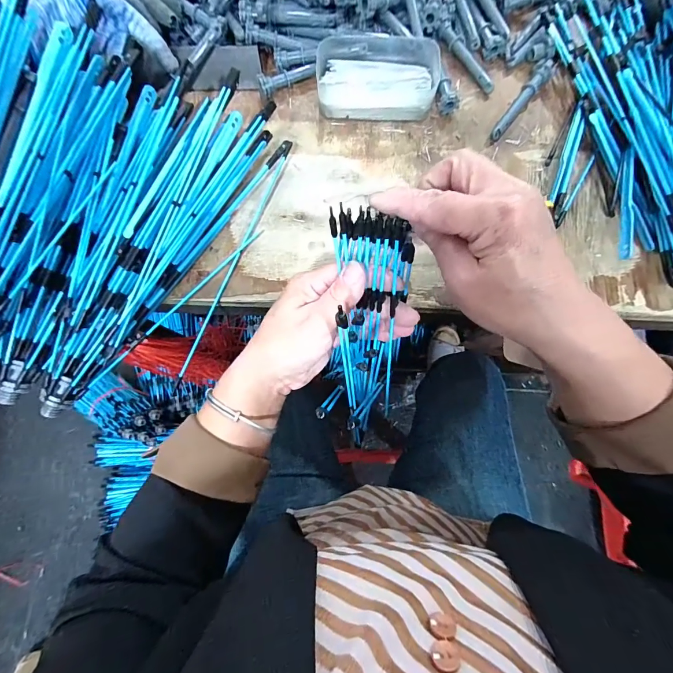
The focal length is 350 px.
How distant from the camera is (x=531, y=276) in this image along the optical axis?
16.5 centimetres

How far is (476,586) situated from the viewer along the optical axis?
18.4 cm

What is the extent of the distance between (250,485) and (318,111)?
36.9cm

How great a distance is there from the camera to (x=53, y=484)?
3.684ft

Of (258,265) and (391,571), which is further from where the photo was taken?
(258,265)

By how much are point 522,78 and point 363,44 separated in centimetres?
17.6

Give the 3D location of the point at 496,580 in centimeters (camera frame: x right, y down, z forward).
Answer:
(8.5, 13.0, 18.7)

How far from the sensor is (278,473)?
0.404 meters

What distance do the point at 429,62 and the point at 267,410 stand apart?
379mm

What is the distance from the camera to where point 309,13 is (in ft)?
1.196

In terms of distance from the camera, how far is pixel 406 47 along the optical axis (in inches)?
14.11

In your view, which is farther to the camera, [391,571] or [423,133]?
[423,133]

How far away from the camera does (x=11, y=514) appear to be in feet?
3.589

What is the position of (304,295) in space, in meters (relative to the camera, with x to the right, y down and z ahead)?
(-0.022, -0.028, 0.242)

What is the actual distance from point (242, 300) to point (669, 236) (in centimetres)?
39.0

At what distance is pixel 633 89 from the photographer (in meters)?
0.334

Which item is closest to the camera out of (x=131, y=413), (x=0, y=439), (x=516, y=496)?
(x=516, y=496)

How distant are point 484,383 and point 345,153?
32.6cm

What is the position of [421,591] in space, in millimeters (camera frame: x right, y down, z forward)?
(44, 130, 179)

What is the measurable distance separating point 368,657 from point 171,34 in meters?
0.543

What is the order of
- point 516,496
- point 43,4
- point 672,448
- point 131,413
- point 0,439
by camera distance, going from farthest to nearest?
1. point 0,439
2. point 131,413
3. point 516,496
4. point 43,4
5. point 672,448

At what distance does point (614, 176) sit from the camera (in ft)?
1.100

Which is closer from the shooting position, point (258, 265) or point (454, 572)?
point (454, 572)
